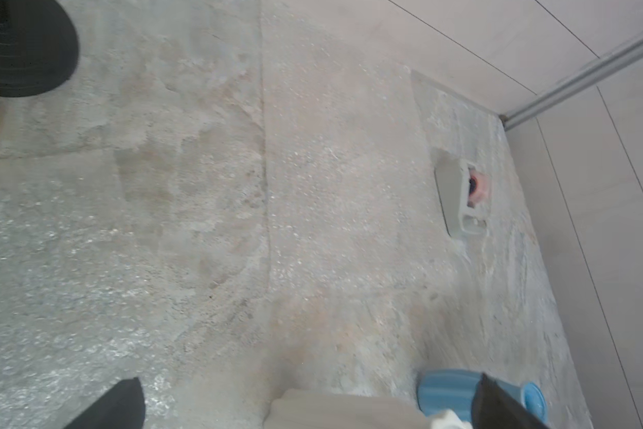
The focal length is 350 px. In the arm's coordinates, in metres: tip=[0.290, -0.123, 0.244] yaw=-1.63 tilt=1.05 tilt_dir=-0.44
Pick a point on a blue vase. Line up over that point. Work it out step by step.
Blue vase: at (447, 388)
Where the gripper would land: (153, 377)
Offset right in the picture ≈ 0.302 m
Offset up in the picture ≈ -0.013 m
Picture right, in the arm's axes = (cos(yaw), sin(yaw)) = (cos(-1.63), sin(-1.63)) = (-0.059, -0.998)
Picture up, in the arm's axes = (-sin(yaw), cos(yaw)) = (0.998, -0.059)
Move = offset right × picture right + offset up × picture up = 0.302 × (-0.059, -0.998) + (-0.013) × (0.998, -0.059) = (-0.031, -0.301) m
Target = tip + move = (0.290, -0.123) + (-0.031, -0.301) = (0.259, -0.424) m
Distance to move = √((-0.031)² + (-0.301)²) = 0.303 m
Lined up to begin with (within 0.02 m)? 0.303 ≥ 0.02, so no
